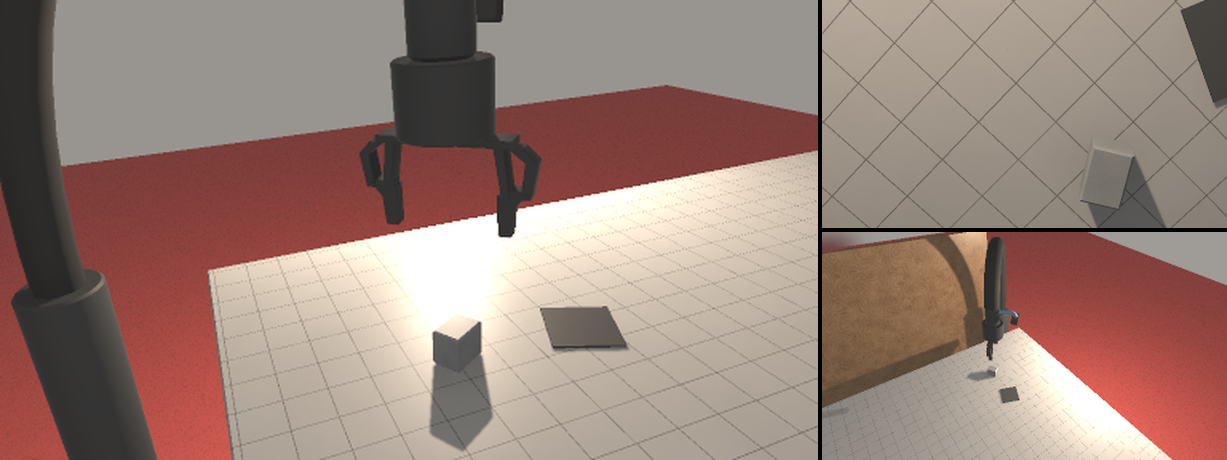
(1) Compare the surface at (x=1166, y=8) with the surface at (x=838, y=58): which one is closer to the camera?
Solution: Between the surface at (x=1166, y=8) and the surface at (x=838, y=58), the lens is nearest to the surface at (x=1166, y=8).
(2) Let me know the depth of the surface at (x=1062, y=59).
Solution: The camera is separated from the surface at (x=1062, y=59) by 0.266 m.
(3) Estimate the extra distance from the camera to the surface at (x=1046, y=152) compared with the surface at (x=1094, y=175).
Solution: Along the optical axis, the surface at (x=1046, y=152) is offset behind the surface at (x=1094, y=175) by 0.037 m.
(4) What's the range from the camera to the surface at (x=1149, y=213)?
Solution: The camera is separated from the surface at (x=1149, y=213) by 0.273 m.
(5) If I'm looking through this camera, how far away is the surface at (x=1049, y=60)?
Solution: In this image, the depth of the surface at (x=1049, y=60) is roughly 0.268 m.
